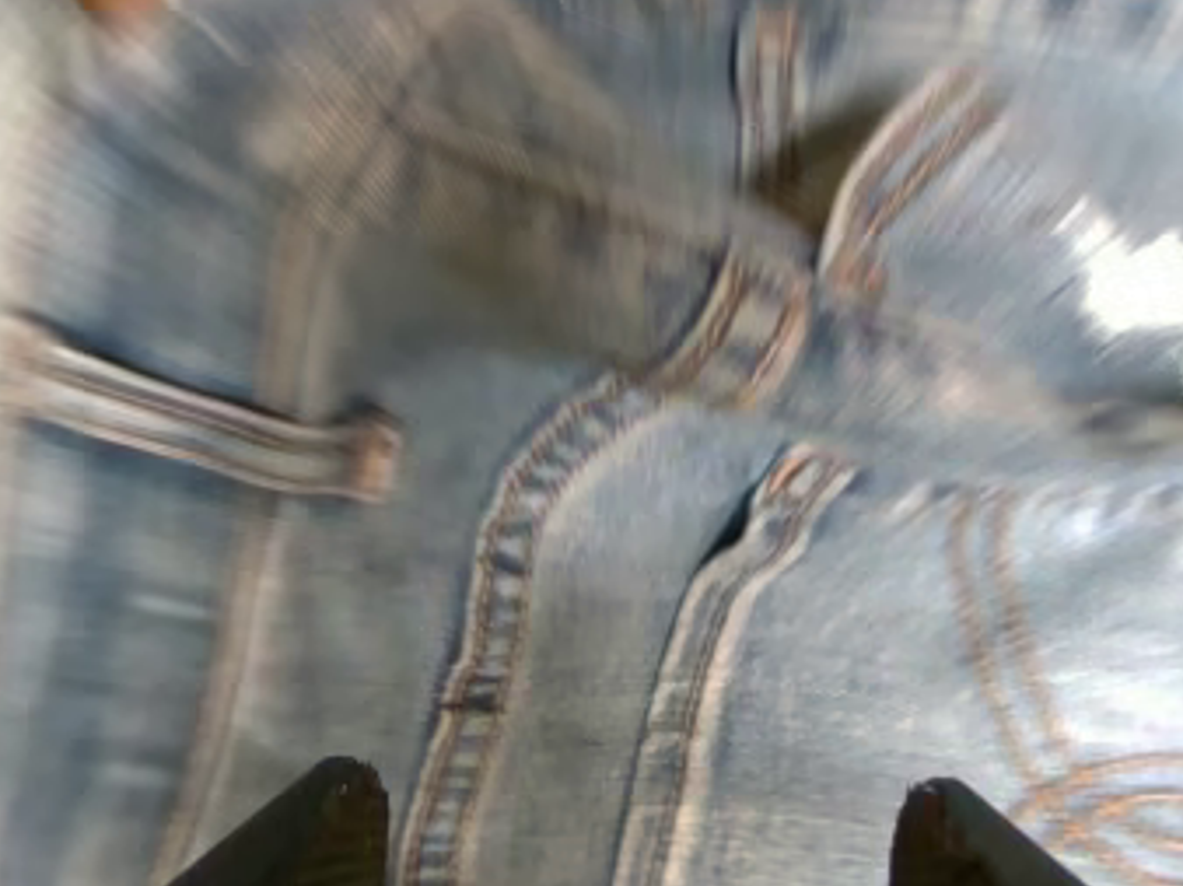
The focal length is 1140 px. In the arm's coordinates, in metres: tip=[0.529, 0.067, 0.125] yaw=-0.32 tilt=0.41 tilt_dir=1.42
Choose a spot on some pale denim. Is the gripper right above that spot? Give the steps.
Pale denim: at (796, 365)
Where the gripper would land: (686, 570)
Offset right in the image ~ 0.019 m
Offset up in the image ~ 0.038 m
Image right, in the arm's axes = (cos(yaw), sin(yaw)) = (cos(-0.32), sin(-0.32)) = (0.949, -0.315)
Image up, in the arm's axes = (-sin(yaw), cos(yaw)) = (0.315, 0.949)
Move = offset right * image right + offset up * image up = 0.019 * (0.949, -0.315) + 0.038 * (0.315, 0.949) = (0.030, 0.030) m
Goal = tip + move = (0.529, 0.067) + (0.030, 0.030) = (0.559, 0.097) m
Length of the move = sqrt(0.030**2 + 0.030**2) = 0.042 m
Lined up (within 0.02 m)? 0.042 >= 0.02, so no
